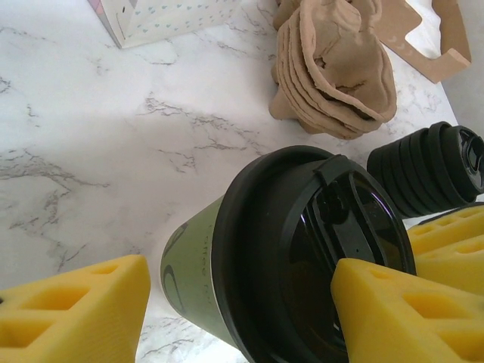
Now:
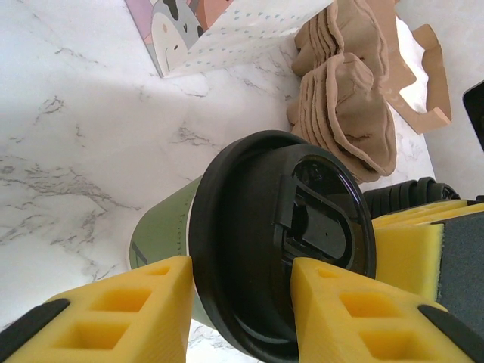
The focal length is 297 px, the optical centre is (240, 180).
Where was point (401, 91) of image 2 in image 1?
[406, 37]
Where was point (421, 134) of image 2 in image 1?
[438, 83]
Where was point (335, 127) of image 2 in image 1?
[314, 72]
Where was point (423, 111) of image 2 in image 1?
[437, 56]
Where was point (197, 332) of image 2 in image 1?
hidden
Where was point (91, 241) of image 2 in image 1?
[55, 222]
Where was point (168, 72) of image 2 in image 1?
[124, 40]
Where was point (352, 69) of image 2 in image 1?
[333, 10]
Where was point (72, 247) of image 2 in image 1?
[35, 230]
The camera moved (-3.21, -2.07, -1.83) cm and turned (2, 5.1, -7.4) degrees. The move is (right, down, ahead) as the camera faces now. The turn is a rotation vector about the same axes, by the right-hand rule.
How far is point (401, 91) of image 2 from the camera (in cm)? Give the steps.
Match in image 1: (406, 37)
Lens distortion: small
Without the rotation = (406, 37) rotated by (-2, -5.1, 7.4) degrees = (386, 75)
Parallax in y = 75 - 91 = -16 px
Pixels from centre = 75 - 180 = -105 px
Depth = (focal length * move down - pixels from centre * move ahead) / parallax = (297 * (-2.07) - (-105) * (-1.83)) / (-16) = (-614.79 - 192.15) / (-16) = -806.94 / (-16) = 50.4 cm
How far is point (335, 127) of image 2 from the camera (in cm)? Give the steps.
Match in image 1: (314, 72)
Lens distortion: small
Without the rotation = (314, 72) rotated by (-2, -5.1, 7.4) degrees = (298, 94)
Parallax in x = 298 - 335 = -37 px
Pixels from centre = 298 - 240 = 58 px
Depth = (focal length * move right - pixels from centre * move ahead) / parallax = (297 * (-3.21) - 58 * (-1.83)) / (-37) = (-953.37 - (-106.14)) / (-37) = -847.23 / (-37) = 22.9 cm
